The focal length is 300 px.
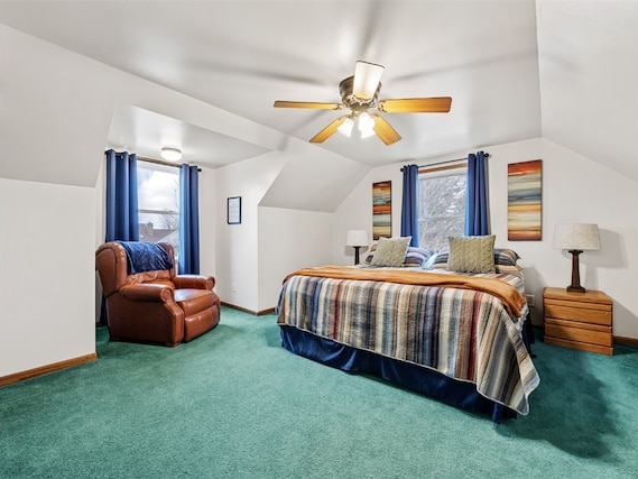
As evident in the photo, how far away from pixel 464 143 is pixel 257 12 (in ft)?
9.81

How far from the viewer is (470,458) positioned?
148cm

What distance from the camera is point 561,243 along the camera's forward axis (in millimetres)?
2996

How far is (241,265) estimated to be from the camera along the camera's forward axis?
4556 mm

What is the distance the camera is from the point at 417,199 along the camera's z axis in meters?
4.44

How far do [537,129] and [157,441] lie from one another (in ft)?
14.1

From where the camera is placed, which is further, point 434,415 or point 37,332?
point 37,332

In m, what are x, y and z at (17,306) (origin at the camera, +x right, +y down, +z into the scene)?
(-2.32, 0.52, 2.41)

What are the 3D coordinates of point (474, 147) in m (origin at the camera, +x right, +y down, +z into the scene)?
(2.05, -1.20, 3.90)

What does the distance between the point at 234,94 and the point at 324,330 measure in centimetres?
220

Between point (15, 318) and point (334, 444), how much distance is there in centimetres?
258

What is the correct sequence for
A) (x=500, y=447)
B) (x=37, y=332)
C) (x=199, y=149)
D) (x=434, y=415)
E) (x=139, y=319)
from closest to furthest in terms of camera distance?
(x=500, y=447) → (x=434, y=415) → (x=37, y=332) → (x=139, y=319) → (x=199, y=149)

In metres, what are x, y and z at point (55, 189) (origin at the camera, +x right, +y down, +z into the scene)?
(-2.18, -0.42, 2.59)

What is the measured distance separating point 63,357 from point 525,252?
4.85 meters

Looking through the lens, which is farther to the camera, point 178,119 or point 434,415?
point 178,119

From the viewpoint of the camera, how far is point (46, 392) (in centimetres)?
220

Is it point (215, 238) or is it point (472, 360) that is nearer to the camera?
point (472, 360)

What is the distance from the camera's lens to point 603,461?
1.42m

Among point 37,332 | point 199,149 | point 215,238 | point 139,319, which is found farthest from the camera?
point 215,238

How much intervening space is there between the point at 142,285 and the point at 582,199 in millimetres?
4802

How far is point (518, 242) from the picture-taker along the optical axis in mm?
3677

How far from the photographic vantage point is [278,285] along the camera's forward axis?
4.64 m

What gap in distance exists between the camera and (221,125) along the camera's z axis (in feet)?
10.2
